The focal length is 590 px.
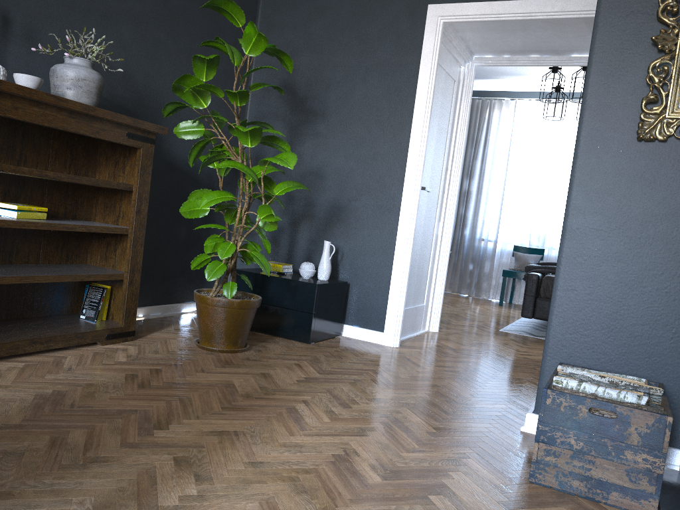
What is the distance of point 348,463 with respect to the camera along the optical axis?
6.37 feet

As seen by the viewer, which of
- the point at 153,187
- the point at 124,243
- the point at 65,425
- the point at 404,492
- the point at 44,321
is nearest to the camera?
the point at 404,492

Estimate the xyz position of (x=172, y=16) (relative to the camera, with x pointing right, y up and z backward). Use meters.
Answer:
(-1.05, 1.56, -3.70)

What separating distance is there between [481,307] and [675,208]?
4850 mm

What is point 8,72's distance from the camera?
2813mm

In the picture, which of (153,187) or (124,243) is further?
(153,187)

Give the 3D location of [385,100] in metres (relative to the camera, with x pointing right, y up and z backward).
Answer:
(0.31, 1.12, -4.03)

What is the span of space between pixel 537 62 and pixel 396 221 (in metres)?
1.74

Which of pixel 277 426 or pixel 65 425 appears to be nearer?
pixel 65 425

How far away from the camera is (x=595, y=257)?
2418mm

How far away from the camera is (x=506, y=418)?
8.80 ft

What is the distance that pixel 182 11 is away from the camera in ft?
12.4

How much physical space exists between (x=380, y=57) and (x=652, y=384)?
2.75 metres

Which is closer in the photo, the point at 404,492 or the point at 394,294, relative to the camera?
the point at 404,492

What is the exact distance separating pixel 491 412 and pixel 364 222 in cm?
176

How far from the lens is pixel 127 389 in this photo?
94.4 inches

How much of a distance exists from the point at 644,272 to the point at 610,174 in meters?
0.42

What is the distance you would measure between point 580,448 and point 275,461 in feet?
3.22

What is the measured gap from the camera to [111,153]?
325 cm

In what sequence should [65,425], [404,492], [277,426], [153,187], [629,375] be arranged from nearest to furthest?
[404,492], [65,425], [277,426], [629,375], [153,187]

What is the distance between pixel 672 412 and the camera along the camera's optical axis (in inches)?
90.6

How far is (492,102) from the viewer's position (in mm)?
8201

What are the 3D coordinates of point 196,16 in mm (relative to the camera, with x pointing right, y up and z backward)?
(-946, 1636, -3893)
